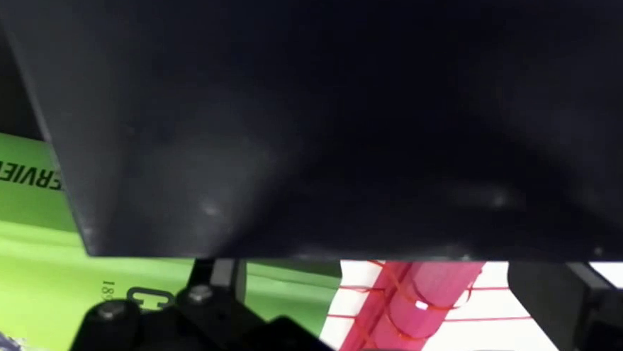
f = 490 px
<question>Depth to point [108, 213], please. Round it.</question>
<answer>around 9 cm</answer>
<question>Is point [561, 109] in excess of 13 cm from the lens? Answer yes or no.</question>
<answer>no</answer>
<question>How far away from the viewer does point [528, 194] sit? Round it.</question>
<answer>around 10 cm</answer>
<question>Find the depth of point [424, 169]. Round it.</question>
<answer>around 9 cm</answer>
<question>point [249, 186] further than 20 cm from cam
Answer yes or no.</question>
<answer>no</answer>
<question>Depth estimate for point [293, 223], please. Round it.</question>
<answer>around 10 cm</answer>
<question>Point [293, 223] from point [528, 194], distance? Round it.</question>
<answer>around 5 cm</answer>
